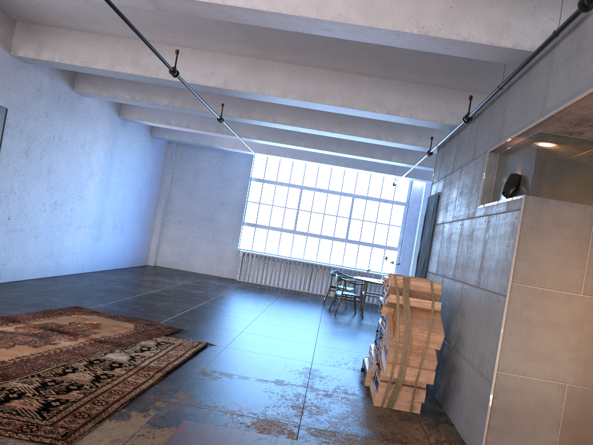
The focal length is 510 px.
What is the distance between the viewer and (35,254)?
906 cm

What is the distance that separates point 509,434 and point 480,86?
4743mm

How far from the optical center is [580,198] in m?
4.21

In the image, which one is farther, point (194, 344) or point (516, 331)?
point (194, 344)

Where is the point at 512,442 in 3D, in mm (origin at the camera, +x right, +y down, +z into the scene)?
(1518, 1631, 3999)

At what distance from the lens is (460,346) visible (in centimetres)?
513

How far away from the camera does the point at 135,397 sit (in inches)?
164

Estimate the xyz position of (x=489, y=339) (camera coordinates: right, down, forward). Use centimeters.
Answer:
(143, 88, 428)

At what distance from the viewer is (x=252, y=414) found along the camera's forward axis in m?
4.28

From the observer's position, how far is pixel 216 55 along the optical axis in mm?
7472

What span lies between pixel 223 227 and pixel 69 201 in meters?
5.38

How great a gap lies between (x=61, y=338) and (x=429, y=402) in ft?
13.2

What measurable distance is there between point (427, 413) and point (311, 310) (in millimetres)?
6000

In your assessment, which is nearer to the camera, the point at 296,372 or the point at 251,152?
the point at 296,372

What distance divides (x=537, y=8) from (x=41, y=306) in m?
6.89

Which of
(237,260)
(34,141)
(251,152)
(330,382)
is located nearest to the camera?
(330,382)

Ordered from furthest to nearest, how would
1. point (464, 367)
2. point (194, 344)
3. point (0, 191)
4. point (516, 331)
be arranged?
point (0, 191) → point (194, 344) → point (464, 367) → point (516, 331)

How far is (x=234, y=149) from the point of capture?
13265mm

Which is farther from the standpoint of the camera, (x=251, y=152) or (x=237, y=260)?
(x=237, y=260)

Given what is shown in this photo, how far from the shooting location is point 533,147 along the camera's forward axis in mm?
4307

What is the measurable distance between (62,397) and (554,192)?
4.21 m

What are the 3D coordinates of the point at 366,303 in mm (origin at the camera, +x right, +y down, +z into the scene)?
(1355, 1941, 14305)

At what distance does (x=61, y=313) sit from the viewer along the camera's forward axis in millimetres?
6664
